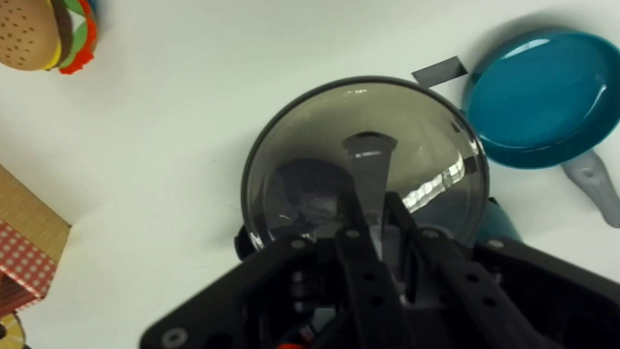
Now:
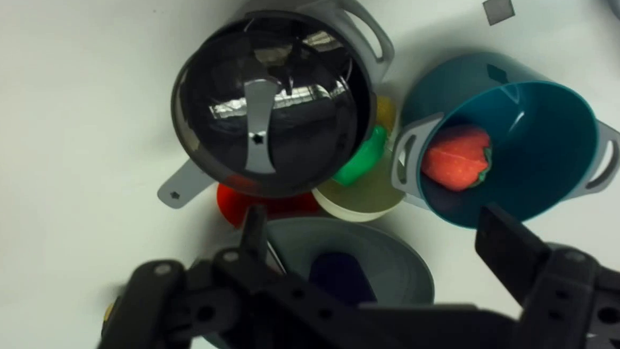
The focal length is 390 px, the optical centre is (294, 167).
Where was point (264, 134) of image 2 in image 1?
hidden
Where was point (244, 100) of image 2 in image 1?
hidden
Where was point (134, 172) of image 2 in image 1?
[197, 258]
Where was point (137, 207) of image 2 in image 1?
[197, 280]
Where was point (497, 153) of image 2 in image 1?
hidden
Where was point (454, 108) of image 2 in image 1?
hidden
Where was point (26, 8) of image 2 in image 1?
[127, 159]
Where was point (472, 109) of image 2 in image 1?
hidden
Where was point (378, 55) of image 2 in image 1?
hidden
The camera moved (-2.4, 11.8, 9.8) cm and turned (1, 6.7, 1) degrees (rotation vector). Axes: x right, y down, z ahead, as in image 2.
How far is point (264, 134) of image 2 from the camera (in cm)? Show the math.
Match in image 1: hidden, so can't triangulate
Depth ≈ 22.3 cm
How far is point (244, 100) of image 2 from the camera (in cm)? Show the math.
Match in image 1: hidden, so can't triangulate
Depth ≈ 21.9 cm
